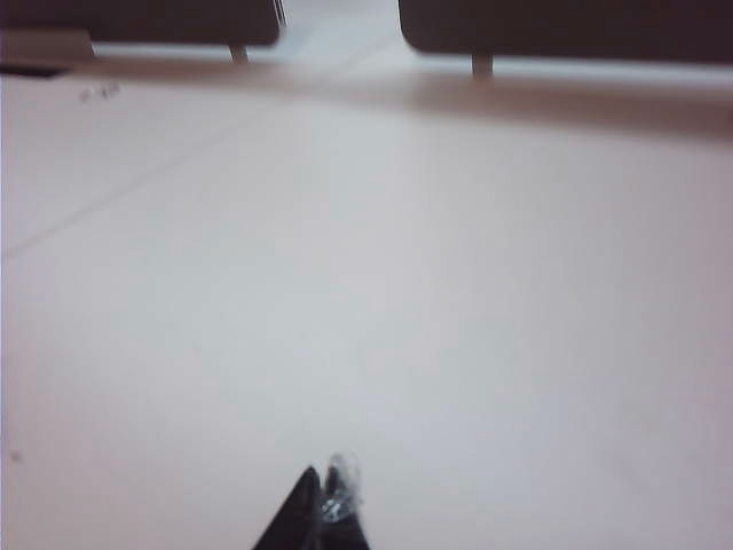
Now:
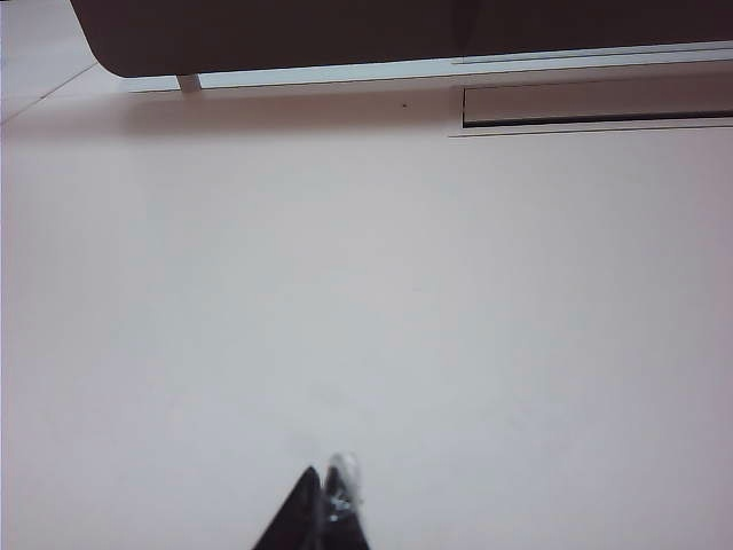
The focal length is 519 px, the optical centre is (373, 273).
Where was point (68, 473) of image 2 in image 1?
[371, 415]
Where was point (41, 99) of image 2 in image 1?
[344, 66]
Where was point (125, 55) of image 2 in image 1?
[431, 28]
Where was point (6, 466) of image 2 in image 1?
[318, 391]
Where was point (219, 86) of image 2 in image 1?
[511, 72]
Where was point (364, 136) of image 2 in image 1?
[677, 146]
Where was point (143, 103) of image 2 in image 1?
[434, 82]
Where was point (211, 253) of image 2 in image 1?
[501, 242]
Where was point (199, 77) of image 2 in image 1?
[494, 59]
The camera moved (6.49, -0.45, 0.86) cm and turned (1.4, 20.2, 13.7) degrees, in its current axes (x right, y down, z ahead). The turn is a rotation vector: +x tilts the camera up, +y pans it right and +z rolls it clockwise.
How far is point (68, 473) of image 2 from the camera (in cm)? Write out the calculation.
Match in image 1: (371, 415)
Lens distortion: small
Corrected for the turn = (371, 415) rotated by (-1.4, -20.2, -13.7) degrees = (220, 456)
Shift in x = 220 − 68 = 152 px
Pixels from centre = 220 − 373 = -153 px
Depth = (focal length × move right − pixels from centre × move ahead) ÷ shift = (519 × 6.49 − (-153) × 0.86) ÷ 152 = (3368.31 − (-131.58)) ÷ 152 = 3499.89 ÷ 152 = 23.0 cm
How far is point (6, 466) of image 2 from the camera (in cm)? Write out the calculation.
Match in image 1: (318, 391)
Lens distortion: small
Corrected for the turn = (318, 391) rotated by (-1.4, -20.2, -13.7) degrees = (154, 451)
Shift in x = 154 − 6 = 148 px
Pixels from centre = 154 − 373 = -219 px
Depth = (focal length × move right − pixels from centre × move ahead) ÷ shift = (519 × 6.49 − (-219) × 0.86) ÷ 148 = (3368.31 − (-188.34)) ÷ 148 = 3556.65 ÷ 148 = 24.0 cm
